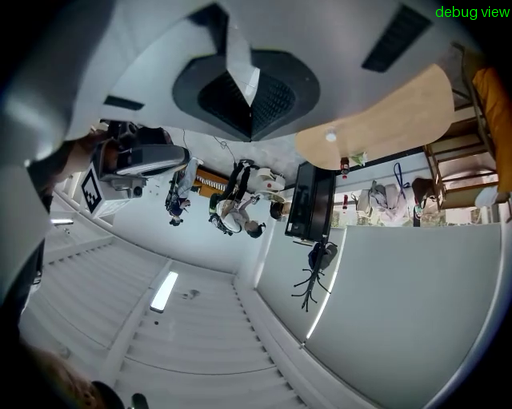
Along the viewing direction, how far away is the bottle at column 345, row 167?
0.69 m
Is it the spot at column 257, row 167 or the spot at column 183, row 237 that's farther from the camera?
The spot at column 183, row 237
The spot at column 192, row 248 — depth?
3.08 m
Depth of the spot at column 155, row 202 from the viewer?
2.75 m
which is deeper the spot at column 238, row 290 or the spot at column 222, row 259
The spot at column 222, row 259
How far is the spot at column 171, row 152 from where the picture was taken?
0.14 m
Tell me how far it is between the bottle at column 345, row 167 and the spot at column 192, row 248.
3.68 m
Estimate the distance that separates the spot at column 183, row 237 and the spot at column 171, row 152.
3.58 m
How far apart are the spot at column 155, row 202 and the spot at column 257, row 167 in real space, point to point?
2.87 m
